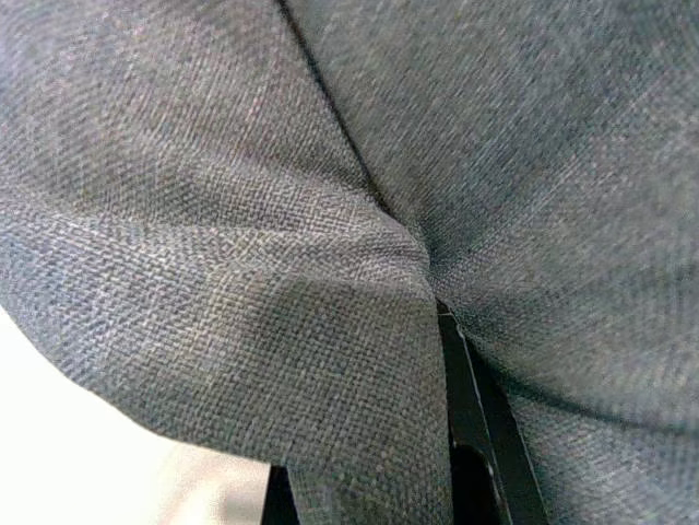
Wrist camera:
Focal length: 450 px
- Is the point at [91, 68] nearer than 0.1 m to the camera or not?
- yes
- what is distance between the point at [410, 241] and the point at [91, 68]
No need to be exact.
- Estimated: 5 cm.
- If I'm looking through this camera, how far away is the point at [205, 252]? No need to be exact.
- I'd estimate 6 cm.
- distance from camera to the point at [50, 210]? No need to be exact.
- Its depth is about 6 cm.
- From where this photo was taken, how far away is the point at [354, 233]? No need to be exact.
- Roughly 7 cm from the viewpoint.
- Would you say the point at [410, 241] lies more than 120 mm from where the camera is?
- no
